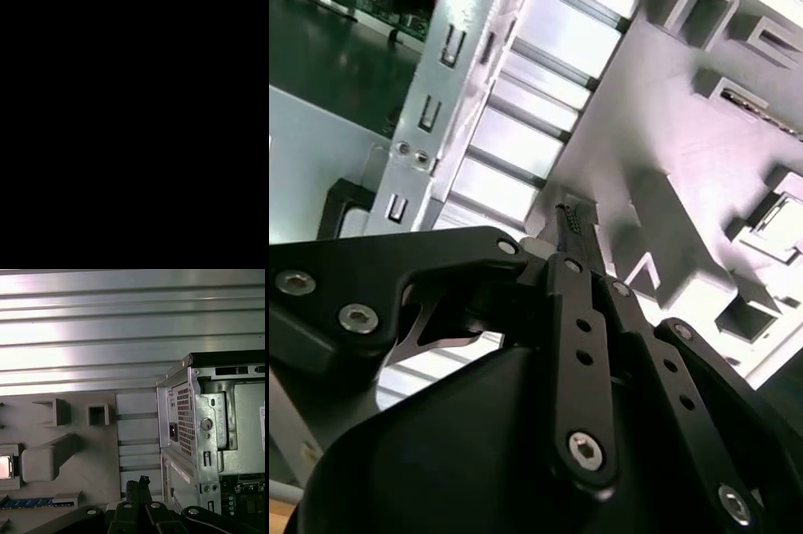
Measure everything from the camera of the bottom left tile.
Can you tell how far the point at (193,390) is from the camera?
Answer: 174 millimeters.
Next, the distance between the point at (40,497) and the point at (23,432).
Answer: 102 millimeters.
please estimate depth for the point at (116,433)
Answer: 333 millimeters.
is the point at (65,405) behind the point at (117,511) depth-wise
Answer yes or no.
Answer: Yes.
